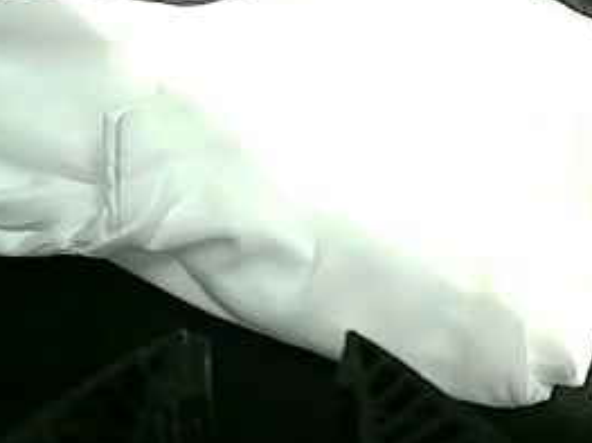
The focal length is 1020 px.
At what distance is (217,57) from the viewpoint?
0.284 metres

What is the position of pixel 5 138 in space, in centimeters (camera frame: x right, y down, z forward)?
(-7.9, -2.3, 27.3)

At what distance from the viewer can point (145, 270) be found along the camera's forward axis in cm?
29.1

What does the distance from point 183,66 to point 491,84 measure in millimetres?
87

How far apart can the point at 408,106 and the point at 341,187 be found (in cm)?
3.0

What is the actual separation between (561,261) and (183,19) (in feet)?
0.414

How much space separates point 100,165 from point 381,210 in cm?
7.9

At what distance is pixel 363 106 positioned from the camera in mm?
289

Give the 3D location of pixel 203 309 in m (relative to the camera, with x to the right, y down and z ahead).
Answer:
(-0.027, 0.026, 0.299)

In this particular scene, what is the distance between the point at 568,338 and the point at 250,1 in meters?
0.131

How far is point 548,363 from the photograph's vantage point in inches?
11.76

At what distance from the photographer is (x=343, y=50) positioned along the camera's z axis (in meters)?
0.290

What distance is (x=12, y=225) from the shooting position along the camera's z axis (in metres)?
0.274

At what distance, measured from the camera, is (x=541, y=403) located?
1.027 ft

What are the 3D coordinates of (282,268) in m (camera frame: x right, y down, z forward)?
(-0.004, 0.013, 0.288)

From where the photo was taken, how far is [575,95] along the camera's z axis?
0.964 feet

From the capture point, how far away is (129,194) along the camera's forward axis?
0.279 metres

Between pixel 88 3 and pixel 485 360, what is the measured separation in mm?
151
